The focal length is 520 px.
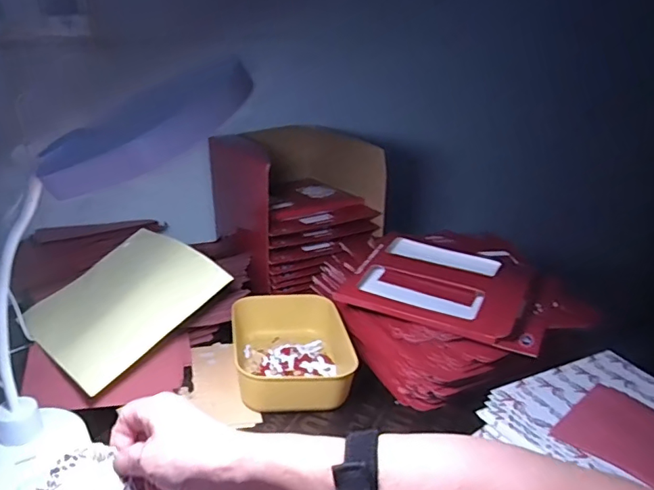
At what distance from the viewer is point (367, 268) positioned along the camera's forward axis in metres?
0.699

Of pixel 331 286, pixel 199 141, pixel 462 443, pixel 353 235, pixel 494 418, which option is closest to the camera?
pixel 462 443

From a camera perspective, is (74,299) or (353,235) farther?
(353,235)

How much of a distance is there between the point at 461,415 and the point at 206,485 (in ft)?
1.128

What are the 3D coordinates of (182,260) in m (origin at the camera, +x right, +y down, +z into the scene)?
(-0.191, 0.020, 0.663)

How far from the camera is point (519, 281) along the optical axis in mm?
715

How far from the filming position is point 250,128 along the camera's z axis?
0.977 metres

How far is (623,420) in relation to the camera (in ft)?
1.747

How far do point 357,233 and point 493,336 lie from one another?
0.326 meters

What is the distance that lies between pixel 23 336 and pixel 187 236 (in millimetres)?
444

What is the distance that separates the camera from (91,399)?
1.810 feet

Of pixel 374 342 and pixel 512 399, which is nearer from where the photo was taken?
pixel 512 399

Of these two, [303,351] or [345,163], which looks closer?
[303,351]

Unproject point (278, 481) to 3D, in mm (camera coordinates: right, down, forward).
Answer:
(-31, 151, 322)

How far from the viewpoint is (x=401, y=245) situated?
0.771 metres

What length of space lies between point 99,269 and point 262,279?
0.778 ft

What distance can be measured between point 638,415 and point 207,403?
1.458 feet

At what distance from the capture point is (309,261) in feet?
2.638

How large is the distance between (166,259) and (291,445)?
0.401 meters

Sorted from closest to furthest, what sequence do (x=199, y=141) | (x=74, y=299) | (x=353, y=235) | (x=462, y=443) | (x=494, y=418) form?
(x=462, y=443)
(x=494, y=418)
(x=74, y=299)
(x=353, y=235)
(x=199, y=141)

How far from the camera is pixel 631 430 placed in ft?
1.704

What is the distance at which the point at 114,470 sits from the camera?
384 millimetres

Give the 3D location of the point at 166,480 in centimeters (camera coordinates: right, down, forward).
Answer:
(-11.1, 16.2, 33.9)
